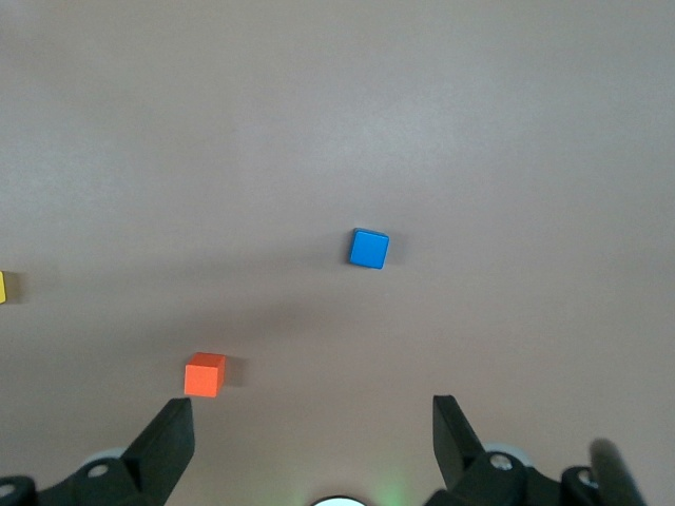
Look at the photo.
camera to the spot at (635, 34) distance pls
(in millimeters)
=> ~600 mm
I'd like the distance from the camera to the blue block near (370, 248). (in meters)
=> ~0.60 m
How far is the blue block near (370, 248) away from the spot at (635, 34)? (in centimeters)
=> ~50 cm
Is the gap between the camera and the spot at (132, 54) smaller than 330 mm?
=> No
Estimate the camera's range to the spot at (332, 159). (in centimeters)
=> ~62 cm
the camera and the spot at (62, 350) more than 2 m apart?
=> No
